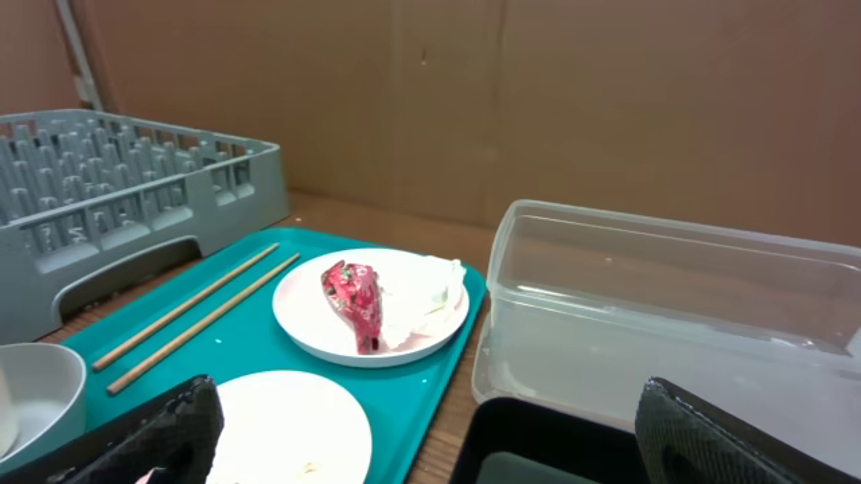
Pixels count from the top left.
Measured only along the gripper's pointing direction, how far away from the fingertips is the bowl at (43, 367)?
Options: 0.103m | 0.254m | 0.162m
0.162m

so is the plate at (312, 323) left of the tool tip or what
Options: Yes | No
Yes

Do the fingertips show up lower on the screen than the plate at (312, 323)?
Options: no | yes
yes

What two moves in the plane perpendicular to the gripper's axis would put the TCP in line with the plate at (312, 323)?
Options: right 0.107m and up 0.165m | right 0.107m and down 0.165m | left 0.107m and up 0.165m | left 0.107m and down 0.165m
left 0.107m and down 0.165m

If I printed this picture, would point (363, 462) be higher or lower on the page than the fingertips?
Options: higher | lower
lower

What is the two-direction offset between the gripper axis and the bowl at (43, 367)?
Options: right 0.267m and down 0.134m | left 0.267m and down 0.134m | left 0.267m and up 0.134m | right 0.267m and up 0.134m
left 0.267m and down 0.134m

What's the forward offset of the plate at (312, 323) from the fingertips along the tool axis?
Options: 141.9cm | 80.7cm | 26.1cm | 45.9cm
26.1cm

